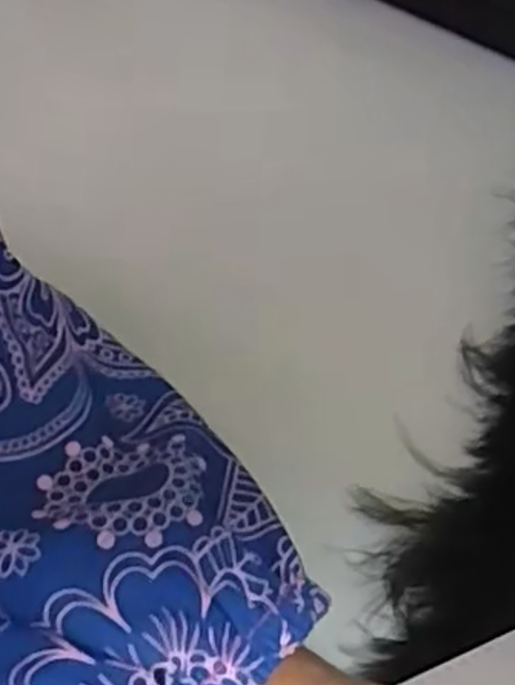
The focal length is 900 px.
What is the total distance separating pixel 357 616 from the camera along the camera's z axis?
26.5 cm

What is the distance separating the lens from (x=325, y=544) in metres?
0.278

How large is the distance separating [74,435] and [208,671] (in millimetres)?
66

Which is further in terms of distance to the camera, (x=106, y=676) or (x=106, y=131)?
(x=106, y=131)

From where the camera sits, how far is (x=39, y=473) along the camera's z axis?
0.729ft

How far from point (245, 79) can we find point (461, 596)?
26.1 centimetres

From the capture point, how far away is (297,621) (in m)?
0.213

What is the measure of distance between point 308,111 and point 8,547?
10.91 inches

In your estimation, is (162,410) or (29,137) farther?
(29,137)

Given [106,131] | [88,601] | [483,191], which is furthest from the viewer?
[106,131]

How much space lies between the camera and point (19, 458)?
0.222 metres

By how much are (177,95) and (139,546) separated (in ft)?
0.877

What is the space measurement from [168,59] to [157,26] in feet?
0.068

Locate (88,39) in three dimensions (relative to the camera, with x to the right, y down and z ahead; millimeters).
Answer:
(-82, -147, 433)

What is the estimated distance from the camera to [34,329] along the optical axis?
0.805ft

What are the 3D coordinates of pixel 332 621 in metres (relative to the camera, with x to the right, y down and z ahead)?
(0.022, 0.081, 0.264)

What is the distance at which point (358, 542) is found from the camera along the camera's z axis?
28.0 centimetres

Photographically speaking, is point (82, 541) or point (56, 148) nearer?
point (82, 541)

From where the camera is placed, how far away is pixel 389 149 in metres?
0.399

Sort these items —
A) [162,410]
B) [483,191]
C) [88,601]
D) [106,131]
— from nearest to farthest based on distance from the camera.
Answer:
[88,601] → [162,410] → [483,191] → [106,131]

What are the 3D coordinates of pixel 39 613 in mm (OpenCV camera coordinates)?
(-47, 58, 198)

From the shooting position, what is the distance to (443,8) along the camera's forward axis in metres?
0.455

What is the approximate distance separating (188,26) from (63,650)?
1.054 ft
